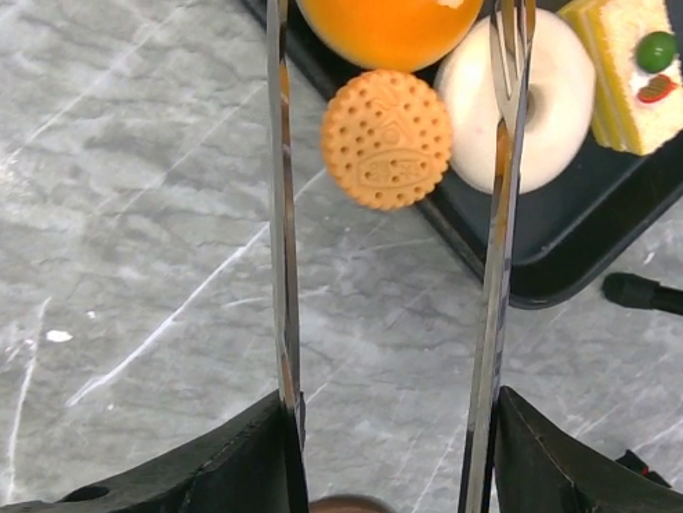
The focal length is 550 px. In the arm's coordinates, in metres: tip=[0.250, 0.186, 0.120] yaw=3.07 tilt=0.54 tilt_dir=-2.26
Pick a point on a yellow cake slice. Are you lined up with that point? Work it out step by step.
Yellow cake slice: at (633, 60)
Going straight down, the gripper lands at: (327, 270)
Gap right in the image: about 0.119 m
Gap up in the image: about 0.085 m
Image right, in the arm's axes = (cos(yaw), sin(yaw)) = (cos(3.07), sin(3.07)) = (-0.997, 0.072)
Image up, in the arm's axes = (-sin(yaw), cos(yaw)) = (-0.072, -0.997)
Move = gap right * image right + gap up * image up = 0.119 * (-0.997, 0.072) + 0.085 * (-0.072, -0.997) = (-0.125, -0.076) m
Goal = tip + move = (0.250, 0.186) + (-0.125, -0.076) = (0.125, 0.110) m
Distance to move = sqrt((-0.125)^2 + (-0.076)^2) = 0.146 m
Lined up (within 0.02 m)? 0.146 >= 0.02, so no
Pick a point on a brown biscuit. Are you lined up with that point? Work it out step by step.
Brown biscuit: at (386, 137)
Going straight down, the gripper lands at: (327, 270)
Gap right in the image: about 0.018 m
Gap up in the image: about 0.059 m
Image right, in the arm's axes = (cos(yaw), sin(yaw)) = (cos(3.07), sin(3.07)) = (-0.997, 0.072)
Image up, in the arm's axes = (-sin(yaw), cos(yaw)) = (-0.072, -0.997)
Move = gap right * image right + gap up * image up = 0.018 * (-0.997, 0.072) + 0.059 * (-0.072, -0.997) = (-0.022, -0.058) m
Goal = tip + move = (0.250, 0.186) + (-0.022, -0.058) = (0.228, 0.128) m
Distance to move = sqrt((-0.022)^2 + (-0.058)^2) = 0.062 m
Lined up (within 0.02 m)? 0.062 >= 0.02, so no
